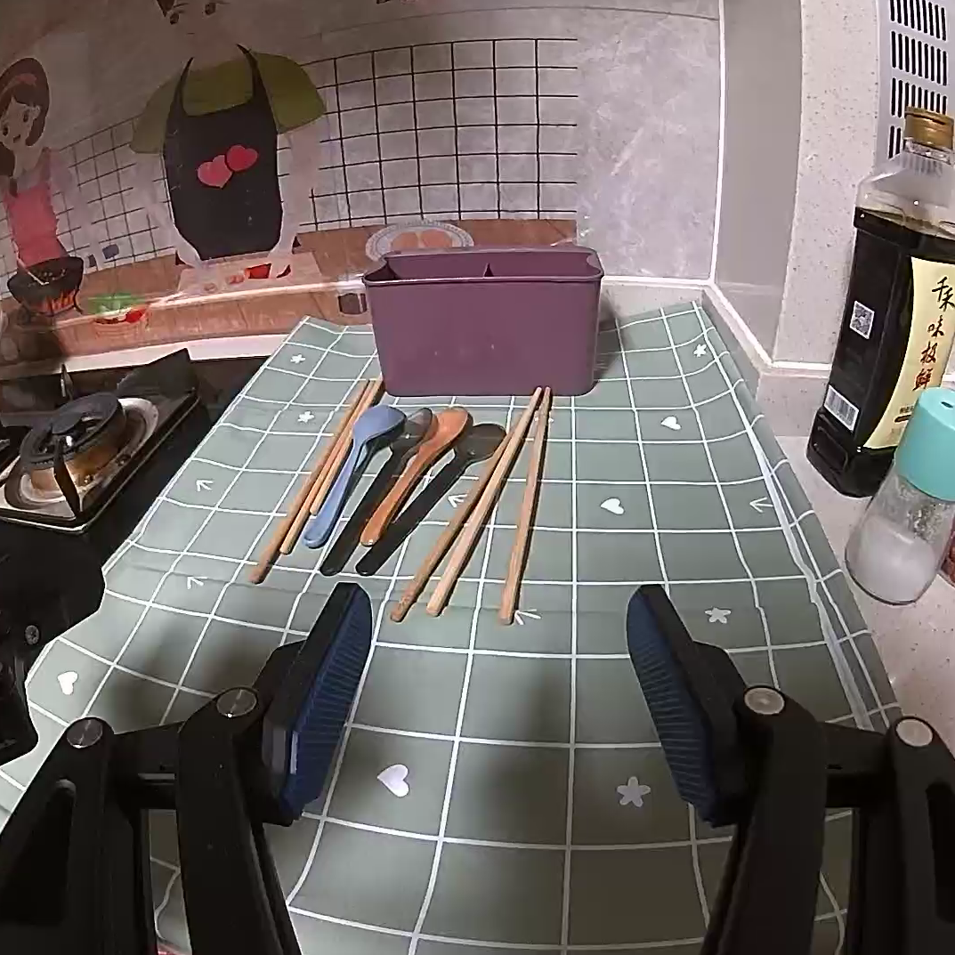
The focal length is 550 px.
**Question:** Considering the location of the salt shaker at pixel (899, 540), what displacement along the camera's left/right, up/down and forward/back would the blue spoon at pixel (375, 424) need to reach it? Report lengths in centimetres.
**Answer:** Right: 31.2 cm / down: 6.9 cm / back: 16.5 cm.

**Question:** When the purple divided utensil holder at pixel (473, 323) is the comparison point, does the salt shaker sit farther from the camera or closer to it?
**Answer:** Closer.

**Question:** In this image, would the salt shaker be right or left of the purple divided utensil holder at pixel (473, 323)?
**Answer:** Right.

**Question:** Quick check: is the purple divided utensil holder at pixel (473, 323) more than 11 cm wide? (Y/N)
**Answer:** Y.

